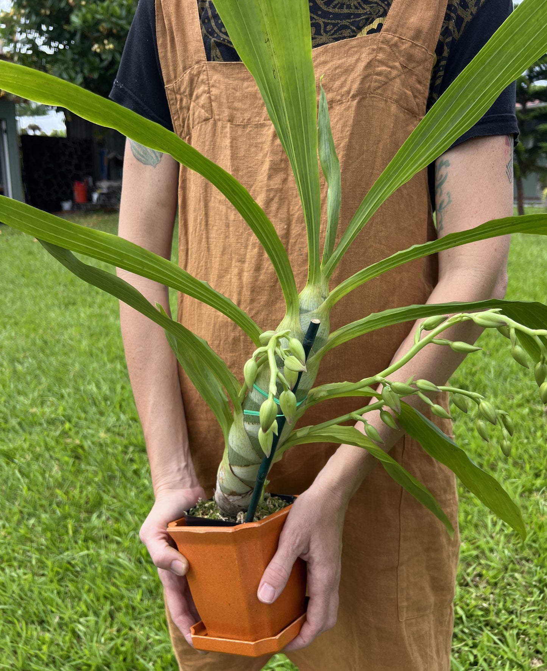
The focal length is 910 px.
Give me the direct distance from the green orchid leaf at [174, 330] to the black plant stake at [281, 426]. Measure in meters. I'd say 0.128 m.
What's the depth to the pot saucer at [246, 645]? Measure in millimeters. I'd say 897 mm.
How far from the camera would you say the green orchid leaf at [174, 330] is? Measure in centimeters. Its depth is about 81.0 cm.
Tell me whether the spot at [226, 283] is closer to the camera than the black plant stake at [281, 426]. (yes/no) No.
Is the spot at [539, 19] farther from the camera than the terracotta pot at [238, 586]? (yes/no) No.
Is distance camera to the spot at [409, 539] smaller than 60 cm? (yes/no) No.
